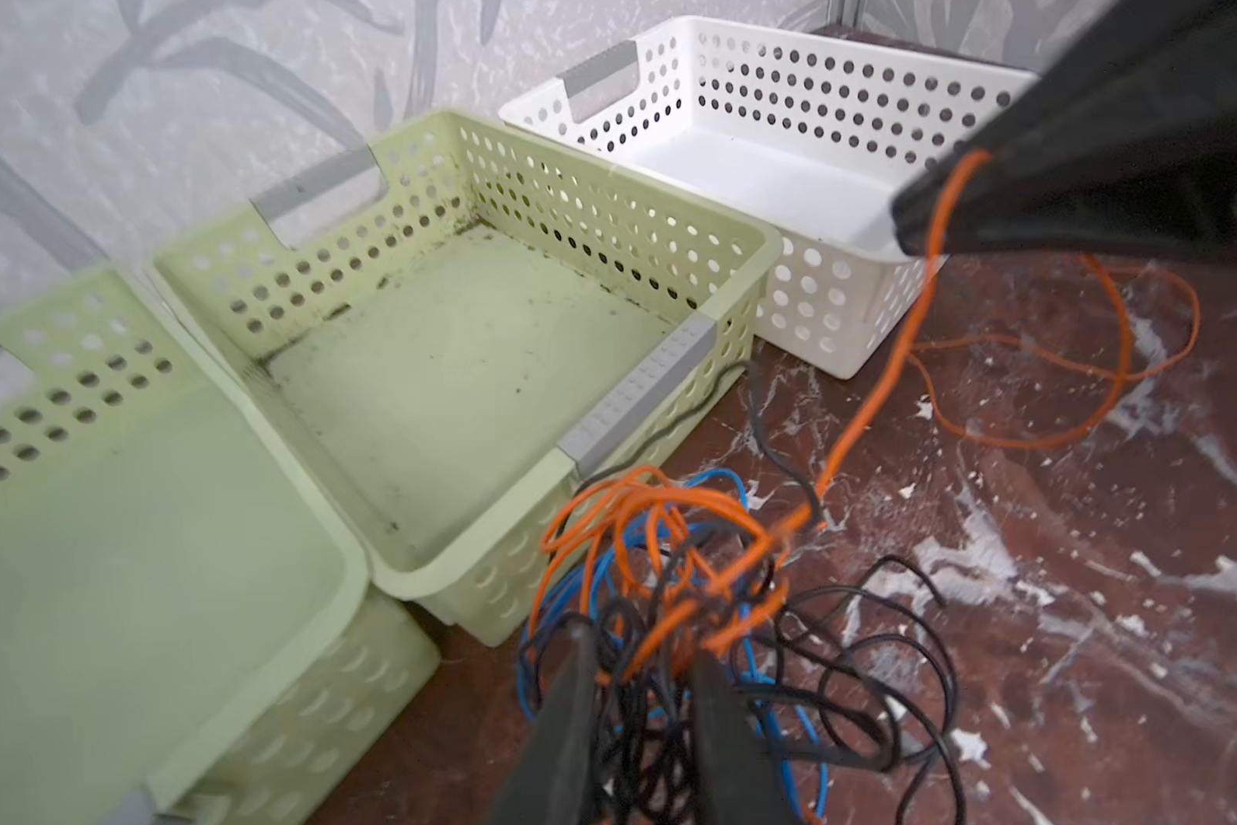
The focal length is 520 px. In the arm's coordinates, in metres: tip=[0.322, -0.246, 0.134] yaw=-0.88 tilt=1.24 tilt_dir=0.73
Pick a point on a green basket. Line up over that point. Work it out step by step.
Green basket: pixel (429, 343)
Where the gripper would land: (680, 793)
Gap right in the picture ≈ -0.154 m
Gap up in the picture ≈ 0.226 m
Picture right, in the arm's axes = (cos(yaw), sin(yaw)) = (cos(-0.88), sin(-0.88)) = (0.637, -0.771)
Picture up, in the arm's axes = (-sin(yaw), cos(yaw)) = (0.771, 0.637)
Move = gap right × picture right + gap up × picture up = -0.154 × (0.637, -0.771) + 0.226 × (0.771, 0.637) = (0.076, 0.263) m
Goal = tip + move = (0.322, -0.246) + (0.076, 0.263) = (0.398, 0.017) m
Distance to move = √(0.076² + 0.263²) = 0.274 m
Lined up already (within 0.02 m)? 0.274 ≥ 0.02, so no
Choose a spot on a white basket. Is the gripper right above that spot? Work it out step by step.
White basket: pixel (786, 123)
Where the gripper would land: (680, 793)
Gap right in the picture ≈ 0.113 m
Gap up in the picture ≈ 0.422 m
Picture right, in the arm's axes = (cos(yaw), sin(yaw)) = (cos(-0.88), sin(-0.88)) = (0.637, -0.771)
Picture up, in the arm's axes = (-sin(yaw), cos(yaw)) = (0.771, 0.637)
Move = gap right × picture right + gap up × picture up = 0.113 × (0.637, -0.771) + 0.422 × (0.771, 0.637) = (0.397, 0.182) m
Goal = tip + move = (0.322, -0.246) + (0.397, 0.182) = (0.719, -0.064) m
Distance to move = √(0.397² + 0.182²) = 0.437 m
Lined up (within 0.02 m)? 0.437 ≥ 0.02, so no
